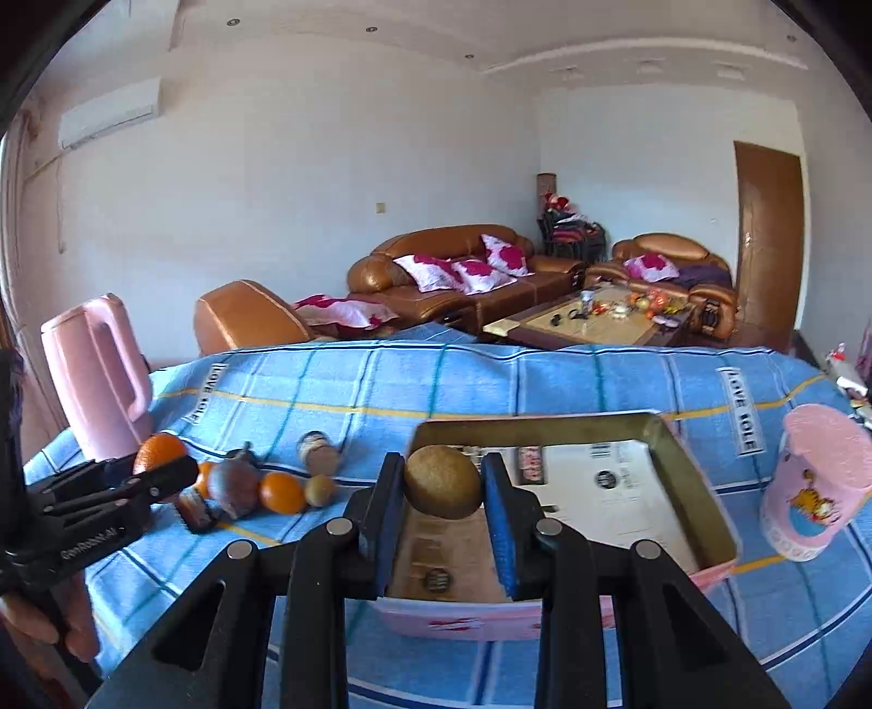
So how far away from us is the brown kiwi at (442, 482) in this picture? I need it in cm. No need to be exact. 11 cm
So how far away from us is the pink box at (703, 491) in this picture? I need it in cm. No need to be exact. 15 cm
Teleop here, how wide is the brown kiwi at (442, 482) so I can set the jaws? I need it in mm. 26 mm
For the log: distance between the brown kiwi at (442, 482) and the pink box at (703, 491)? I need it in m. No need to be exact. 0.17 m
